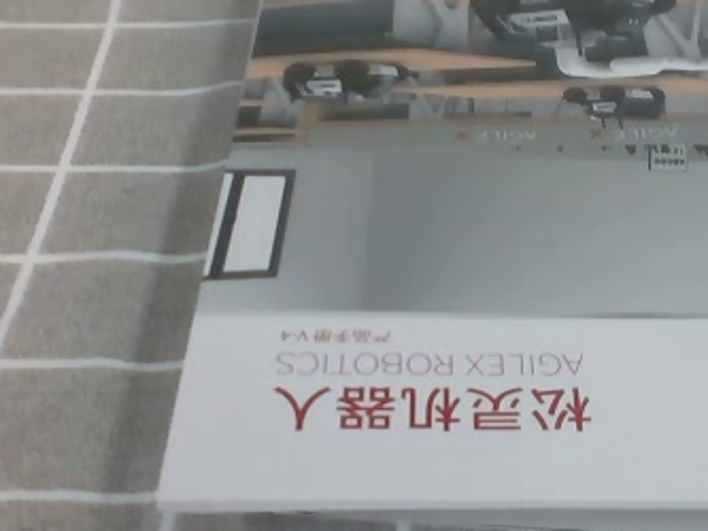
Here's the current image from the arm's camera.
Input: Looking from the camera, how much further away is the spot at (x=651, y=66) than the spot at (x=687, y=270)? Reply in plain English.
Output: Subtracting the depth of the spot at (x=687, y=270) from that of the spot at (x=651, y=66) gives 0.068 meters.
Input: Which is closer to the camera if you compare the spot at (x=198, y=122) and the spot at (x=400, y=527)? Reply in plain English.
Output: In the comparison between the spot at (x=198, y=122) and the spot at (x=400, y=527), the closer to the camera is the spot at (x=400, y=527).
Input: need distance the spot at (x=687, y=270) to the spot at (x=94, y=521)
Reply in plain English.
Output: The vector from the spot at (x=687, y=270) to the spot at (x=94, y=521) has a length of 0.142 meters.
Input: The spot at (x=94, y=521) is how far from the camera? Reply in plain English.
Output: The spot at (x=94, y=521) appears at a camera distance of 0.280 meters.
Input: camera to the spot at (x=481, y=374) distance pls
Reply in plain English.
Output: The spot at (x=481, y=374) is at a depth of 0.275 meters.
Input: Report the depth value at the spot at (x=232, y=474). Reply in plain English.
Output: Measured from the camera, the spot at (x=232, y=474) is 0.263 meters away.
